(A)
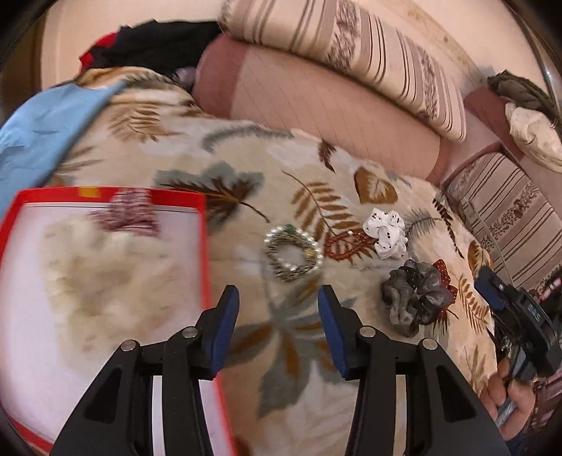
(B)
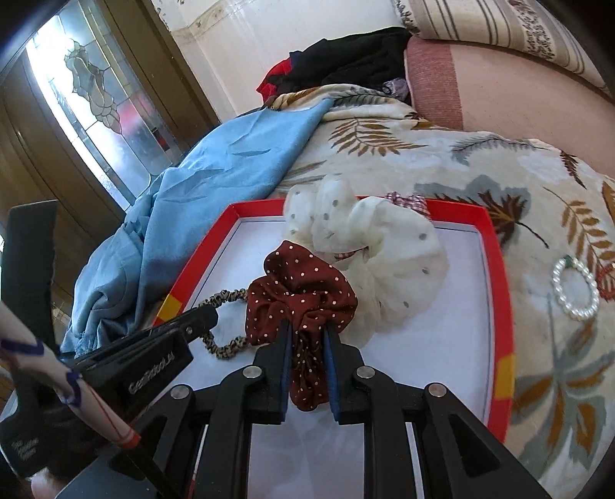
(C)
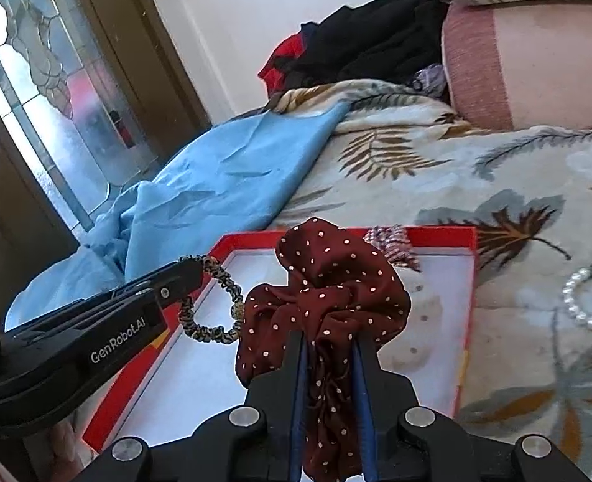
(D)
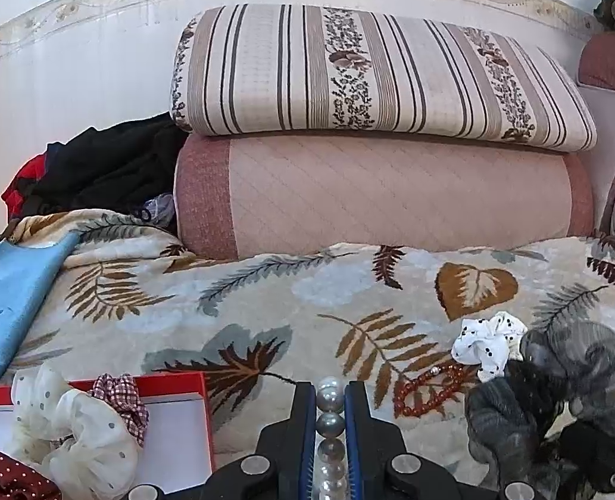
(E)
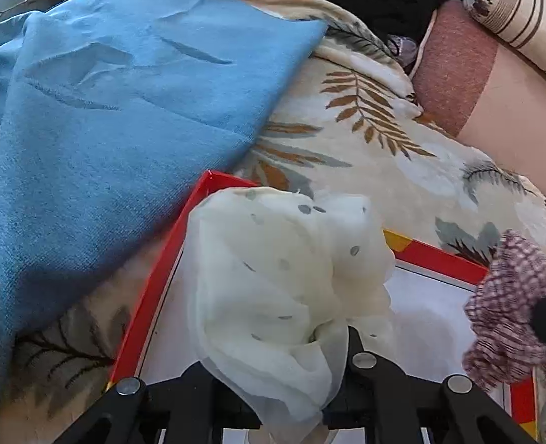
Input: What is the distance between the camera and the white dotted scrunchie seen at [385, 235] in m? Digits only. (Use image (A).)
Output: 0.271
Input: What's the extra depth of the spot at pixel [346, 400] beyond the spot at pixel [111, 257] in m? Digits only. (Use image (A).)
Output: 0.037
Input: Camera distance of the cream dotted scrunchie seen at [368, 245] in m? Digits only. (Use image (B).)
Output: 0.132
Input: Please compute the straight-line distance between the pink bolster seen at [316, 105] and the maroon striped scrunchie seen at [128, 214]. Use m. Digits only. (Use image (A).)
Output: 0.441
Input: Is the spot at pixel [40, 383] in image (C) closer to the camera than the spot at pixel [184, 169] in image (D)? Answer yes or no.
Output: yes
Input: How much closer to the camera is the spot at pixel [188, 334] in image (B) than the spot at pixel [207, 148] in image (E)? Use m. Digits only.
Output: 0.077
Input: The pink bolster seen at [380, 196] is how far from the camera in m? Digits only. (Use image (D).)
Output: 0.557
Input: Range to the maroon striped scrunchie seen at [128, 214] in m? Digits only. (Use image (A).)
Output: 0.156
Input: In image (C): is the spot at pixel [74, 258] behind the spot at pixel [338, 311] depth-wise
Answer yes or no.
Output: yes
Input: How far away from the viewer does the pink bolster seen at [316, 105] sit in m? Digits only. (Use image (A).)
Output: 0.423
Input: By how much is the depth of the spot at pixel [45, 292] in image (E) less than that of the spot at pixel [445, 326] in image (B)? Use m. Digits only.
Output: 0.021
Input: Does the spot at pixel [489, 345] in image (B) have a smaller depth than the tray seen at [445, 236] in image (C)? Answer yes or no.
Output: yes
